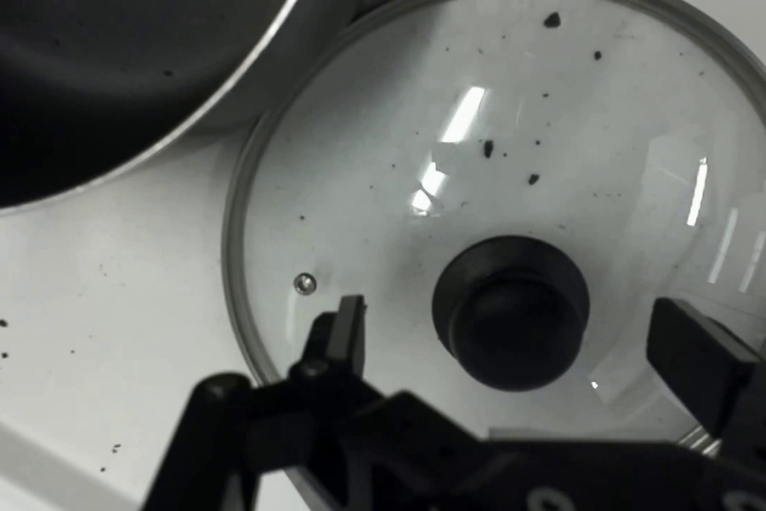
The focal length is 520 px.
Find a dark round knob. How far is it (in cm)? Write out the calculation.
Position in the image: (514, 323)
Opposite edges: (472, 292), (557, 377)
Span in the image = √((557 - 472)² + (377 - 292)²) = 120 px
Real span ≈ 4.6 cm
Depth = focal length × real span / span in the image = 520 × 4.6 / 120 = 19.9 cm
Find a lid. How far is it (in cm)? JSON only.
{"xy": [542, 135], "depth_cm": 21.4}
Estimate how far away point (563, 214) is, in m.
0.22
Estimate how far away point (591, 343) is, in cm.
24.2
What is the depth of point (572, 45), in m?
0.20
